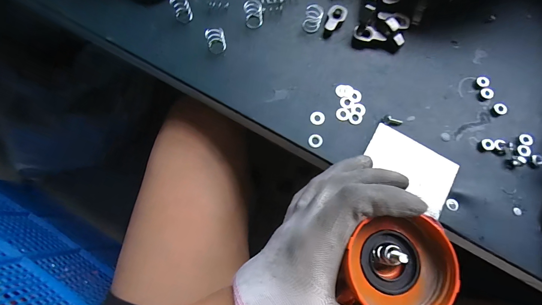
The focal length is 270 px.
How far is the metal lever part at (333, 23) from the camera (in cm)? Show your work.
Opposite edges: (340, 5), (325, 39)
Physical span ~ 3.6 cm
Span in the image = sqrt((340 - 325)**2 + (39 - 5)**2) = 37 px
Depth = focal length * physical span / span in the image = 270 * 3.6 / 37 = 26.3 cm
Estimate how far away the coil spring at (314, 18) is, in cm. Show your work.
Opposite edges: (316, 4), (308, 33)
Physical span ~ 2.9 cm
Span in the image = sqrt((316 - 308)**2 + (33 - 4)**2) = 30 px
Depth = focal length * physical span / span in the image = 270 * 2.9 / 30 = 26.1 cm
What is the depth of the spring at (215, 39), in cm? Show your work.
Opposite edges: (215, 28), (215, 54)
Physical span ~ 2.4 cm
Span in the image = 54 - 28 = 26 px
Depth = focal length * physical span / span in the image = 270 * 2.4 / 26 = 24.9 cm
